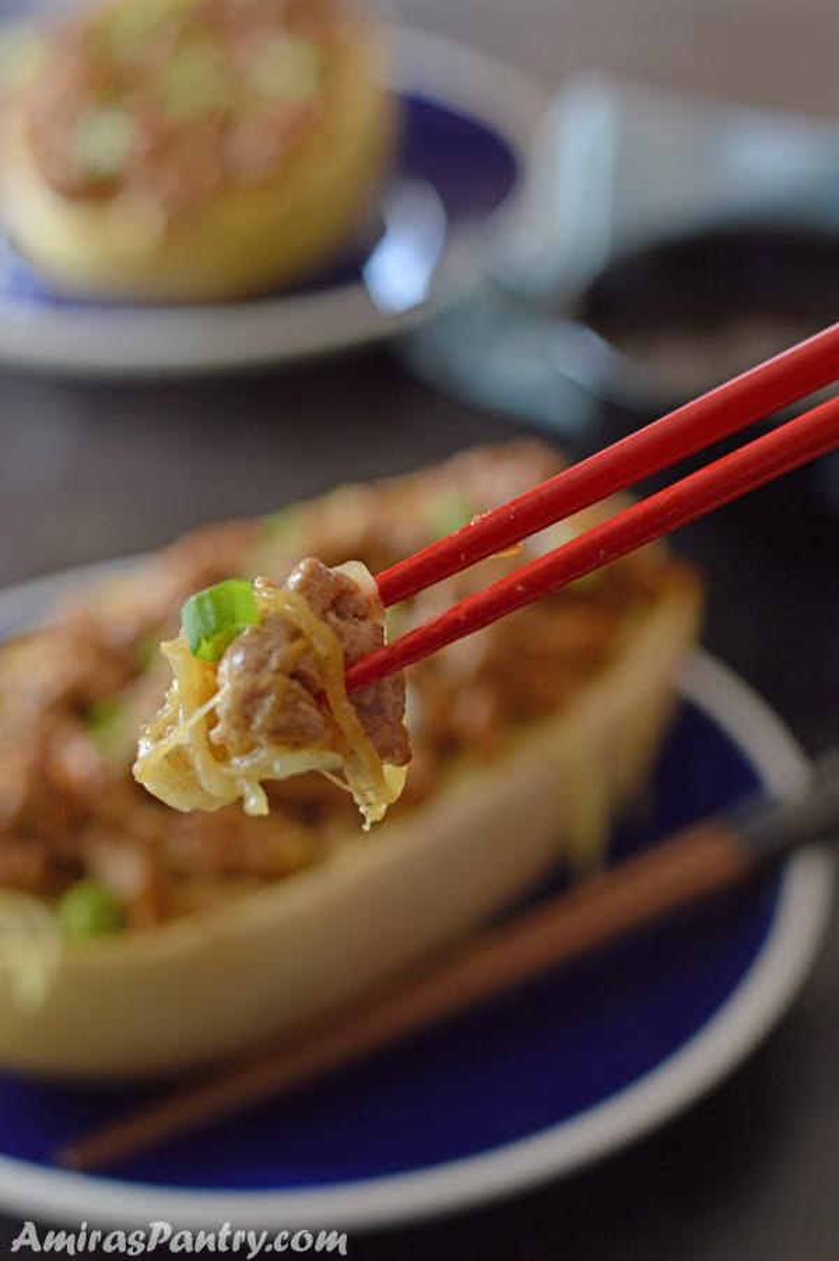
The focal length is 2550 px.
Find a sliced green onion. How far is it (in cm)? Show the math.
Location: (218, 617)
Edges: (190, 650), (249, 583)
Span in pixels = √((249 - 190)² + (650 - 583)²) = 89 px
Actual span ≈ 1.2 cm
Depth = focal length · actual span / span in pixels = 2550 · 1.2 / 89 = 34.4 cm
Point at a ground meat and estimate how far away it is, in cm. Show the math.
Location: (295, 680)
Edges: (216, 740), (382, 620)
Span in pixels = √((382 - 216)² + (740 - 620)²) = 205 px
Actual span ≈ 2.7 cm
Depth = focal length · actual span / span in pixels = 2550 · 2.7 / 205 = 33.6 cm
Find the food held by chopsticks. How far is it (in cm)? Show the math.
Location: (277, 695)
Edges: (137, 776), (383, 631)
Span in pixels = √((383 - 137)² + (776 - 631)²) = 286 px
Actual span ≈ 3.8 cm
Depth = focal length · actual span / span in pixels = 2550 · 3.8 / 286 = 33.9 cm
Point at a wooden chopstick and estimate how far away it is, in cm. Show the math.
Location: (438, 993)
Edges: (69, 1166), (740, 847)
Span in pixels = √((740 - 69)² + (1166 - 847)²) = 743 px
Actual span ≈ 14.8 cm
Depth = focal length · actual span / span in pixels = 2550 · 14.8 / 743 = 50.8 cm
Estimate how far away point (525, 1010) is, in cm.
52.1
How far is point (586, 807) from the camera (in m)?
0.553
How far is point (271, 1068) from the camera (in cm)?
49.3
